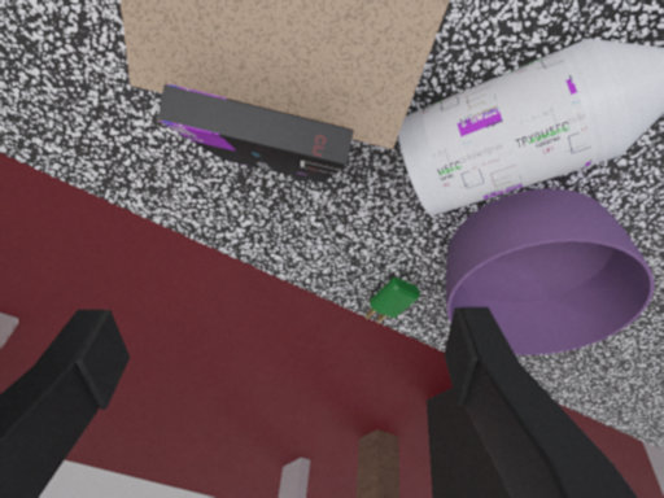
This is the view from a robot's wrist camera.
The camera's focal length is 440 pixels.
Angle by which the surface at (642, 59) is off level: 70°
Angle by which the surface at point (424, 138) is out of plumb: 29°
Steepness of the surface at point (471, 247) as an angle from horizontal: 86°
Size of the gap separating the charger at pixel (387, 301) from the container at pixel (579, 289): 3 centimetres
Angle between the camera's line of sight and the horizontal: 44°
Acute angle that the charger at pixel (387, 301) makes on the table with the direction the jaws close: 62°
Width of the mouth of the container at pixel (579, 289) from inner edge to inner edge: 13 centimetres
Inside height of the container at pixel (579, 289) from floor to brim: 5 centimetres
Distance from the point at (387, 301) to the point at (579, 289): 16 centimetres
